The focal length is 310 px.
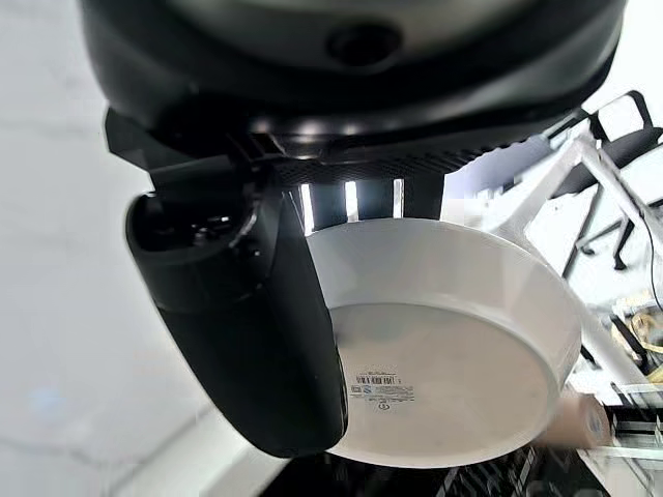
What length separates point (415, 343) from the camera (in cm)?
11.3

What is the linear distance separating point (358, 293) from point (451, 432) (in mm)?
97

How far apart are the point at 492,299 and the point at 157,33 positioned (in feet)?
0.360

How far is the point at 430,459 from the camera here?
0.168 metres

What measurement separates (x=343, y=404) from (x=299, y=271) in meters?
0.050

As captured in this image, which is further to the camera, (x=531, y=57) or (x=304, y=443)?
(x=304, y=443)

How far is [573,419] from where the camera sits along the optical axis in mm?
377

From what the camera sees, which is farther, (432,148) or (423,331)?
(423,331)

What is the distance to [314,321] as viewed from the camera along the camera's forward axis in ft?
0.259

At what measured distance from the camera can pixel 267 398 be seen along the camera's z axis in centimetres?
7.7

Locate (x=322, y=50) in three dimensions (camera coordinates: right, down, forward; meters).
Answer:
(-0.001, -0.031, 0.047)

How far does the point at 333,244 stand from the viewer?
112 mm

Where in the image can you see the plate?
(445,343)

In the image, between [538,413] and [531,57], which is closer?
[531,57]

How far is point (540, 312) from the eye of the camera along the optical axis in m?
0.113

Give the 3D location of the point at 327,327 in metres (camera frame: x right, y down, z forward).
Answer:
(-0.001, 0.019, 0.086)

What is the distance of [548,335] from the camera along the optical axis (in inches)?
4.48

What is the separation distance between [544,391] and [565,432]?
356 millimetres
